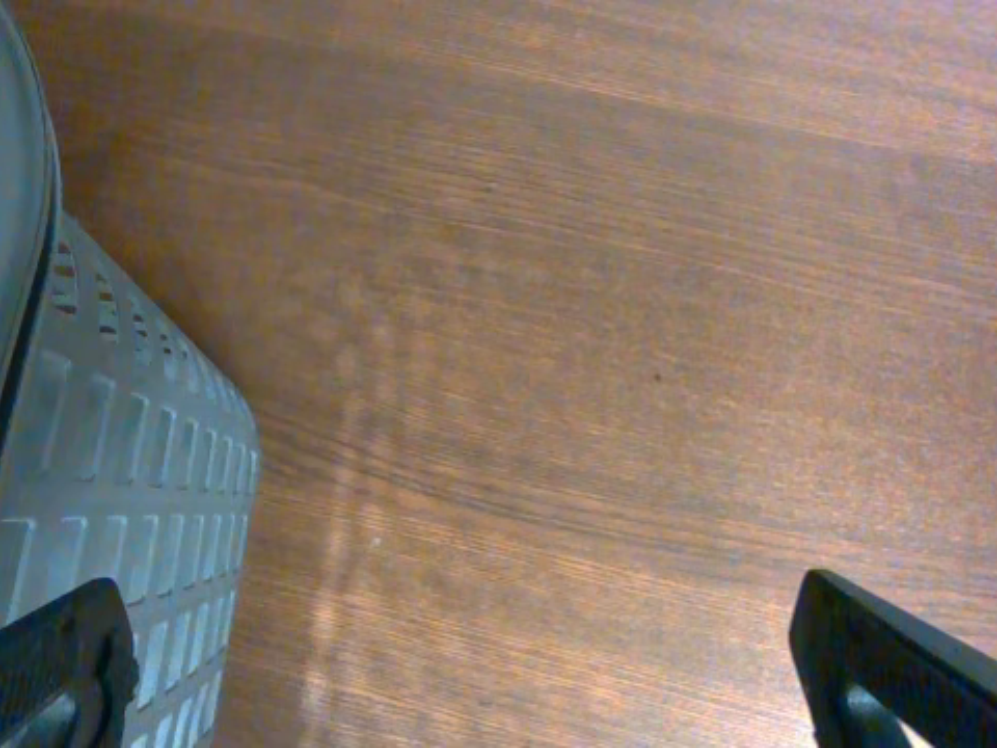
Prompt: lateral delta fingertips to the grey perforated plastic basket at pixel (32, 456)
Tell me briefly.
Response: About 10 centimetres left.

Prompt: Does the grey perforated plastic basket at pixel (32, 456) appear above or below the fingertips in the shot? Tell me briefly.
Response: The grey perforated plastic basket at pixel (32, 456) appears above the fingertips in the shot.

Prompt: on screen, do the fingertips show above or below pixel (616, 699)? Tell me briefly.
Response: In the 2D image, the fingertips are above pixel (616, 699).

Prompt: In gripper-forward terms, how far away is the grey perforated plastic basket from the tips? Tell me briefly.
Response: Roughly 5 centimetres ahead of the tips.

